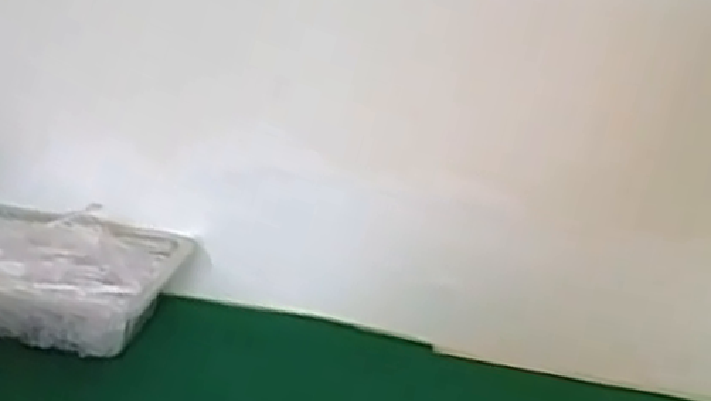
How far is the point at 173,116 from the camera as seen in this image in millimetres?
960

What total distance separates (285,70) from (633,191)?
0.329 m

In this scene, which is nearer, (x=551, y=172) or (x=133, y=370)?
(x=133, y=370)

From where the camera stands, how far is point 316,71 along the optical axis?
967 millimetres

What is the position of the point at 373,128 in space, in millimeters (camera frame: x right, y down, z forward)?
(16, -65, 966)

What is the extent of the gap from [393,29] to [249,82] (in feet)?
0.451

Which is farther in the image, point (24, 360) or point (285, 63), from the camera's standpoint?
point (285, 63)

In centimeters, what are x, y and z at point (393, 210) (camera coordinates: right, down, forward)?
(3.4, 0.9, 96.6)

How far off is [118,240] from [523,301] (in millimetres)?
376

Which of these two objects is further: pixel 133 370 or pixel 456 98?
pixel 456 98

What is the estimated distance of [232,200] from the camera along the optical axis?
0.970 metres

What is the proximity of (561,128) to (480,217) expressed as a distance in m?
0.108

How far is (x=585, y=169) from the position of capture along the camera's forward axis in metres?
0.948

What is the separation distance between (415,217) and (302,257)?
0.109m

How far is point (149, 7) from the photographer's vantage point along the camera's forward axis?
948 mm

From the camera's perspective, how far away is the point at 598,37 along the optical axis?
92.6 cm

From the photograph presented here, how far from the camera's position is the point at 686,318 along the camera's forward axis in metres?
0.914

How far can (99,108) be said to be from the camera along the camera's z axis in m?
0.961

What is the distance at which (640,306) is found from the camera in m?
0.930

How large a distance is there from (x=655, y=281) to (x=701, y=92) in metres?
0.169

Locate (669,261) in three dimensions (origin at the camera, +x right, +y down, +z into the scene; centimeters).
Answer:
(27.5, 5.3, 92.5)
